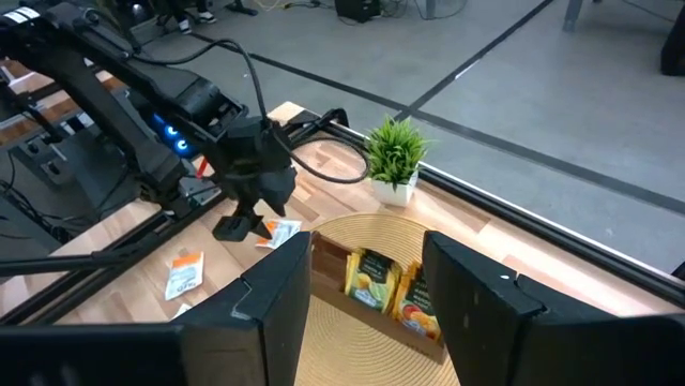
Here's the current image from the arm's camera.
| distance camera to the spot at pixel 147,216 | 74.7 centimeters. |
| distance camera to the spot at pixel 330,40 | 334.6 centimeters. |
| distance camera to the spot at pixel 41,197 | 213.5 centimeters. |
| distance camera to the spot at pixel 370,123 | 227.4 centimeters. |
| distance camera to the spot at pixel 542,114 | 203.6 centimeters. |
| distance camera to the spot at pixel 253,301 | 6.4 centimeters. |
